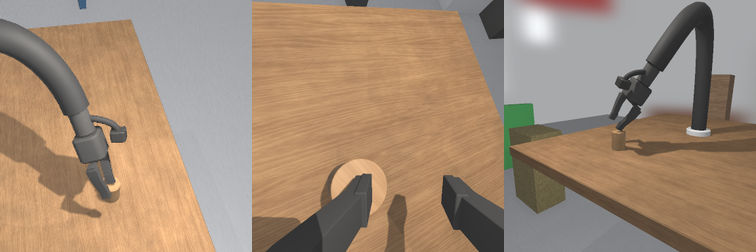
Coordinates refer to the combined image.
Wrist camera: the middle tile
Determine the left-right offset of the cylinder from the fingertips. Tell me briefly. Roughly 3.9 cm left.
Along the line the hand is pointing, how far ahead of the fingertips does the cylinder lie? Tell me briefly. Still 0.6 cm.
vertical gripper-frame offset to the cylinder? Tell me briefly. The cylinder is 0.7 cm up.
